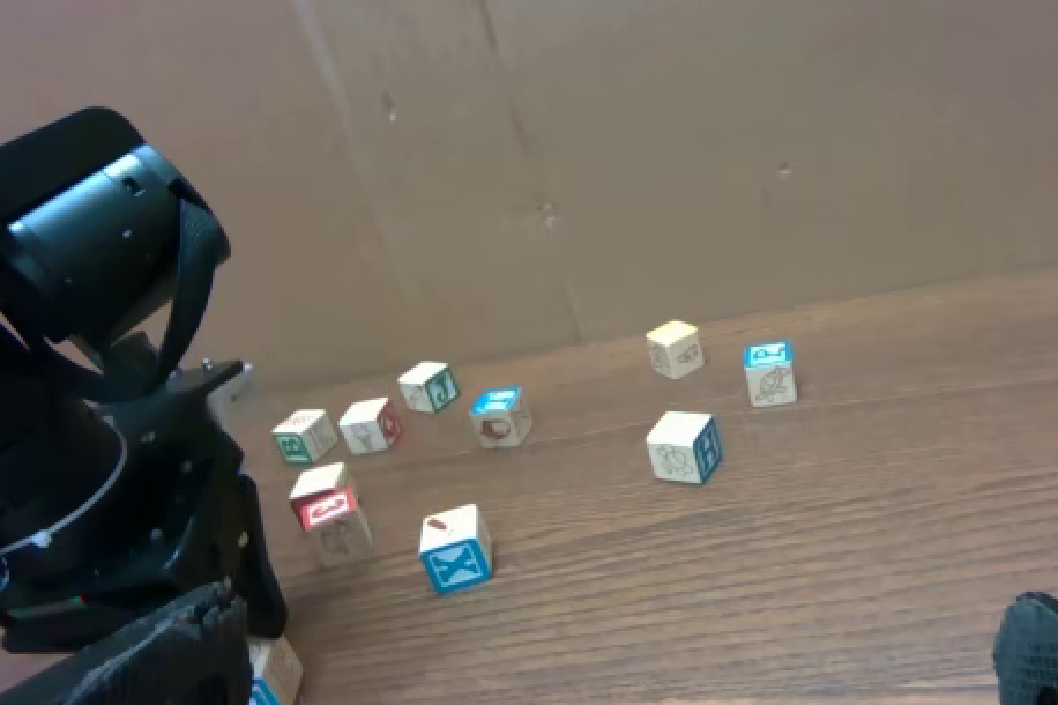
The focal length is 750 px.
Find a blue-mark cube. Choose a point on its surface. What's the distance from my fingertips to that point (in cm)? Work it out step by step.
Where the fingertips would meet: pixel (638, 628), depth ≈ 9.5 cm
Blue-mark cube: pixel (453, 530), depth ≈ 39.7 cm
Ahead = object depth - fingertip depth = 39.7 - 9.5 = 30.2 cm
Right of the fingertips ≈ -9.9 cm
Down from the fingertips ≈ 5.9 cm
Distance = √(ahead² + right² + down²) = √(30.2² + (-9.9)² + 5.9²) = 32.3 cm
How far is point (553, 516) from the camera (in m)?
0.440
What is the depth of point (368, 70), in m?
0.580
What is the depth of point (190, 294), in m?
0.270
